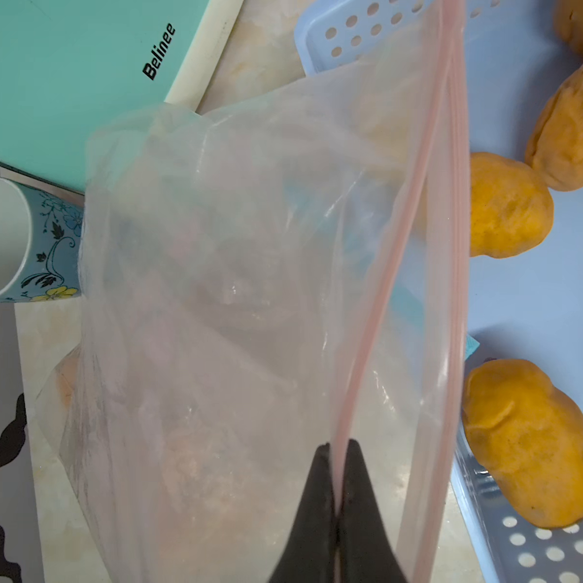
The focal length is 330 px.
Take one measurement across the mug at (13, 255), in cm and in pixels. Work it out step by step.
Actual size ~ 7.6 cm
Edges: (12, 301), (15, 182)
Size in pixels = sqrt((15 - 12)**2 + (301 - 182)**2) = 119 px
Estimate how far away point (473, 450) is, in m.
0.201
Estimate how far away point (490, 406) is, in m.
0.191
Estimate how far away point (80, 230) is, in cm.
24.8
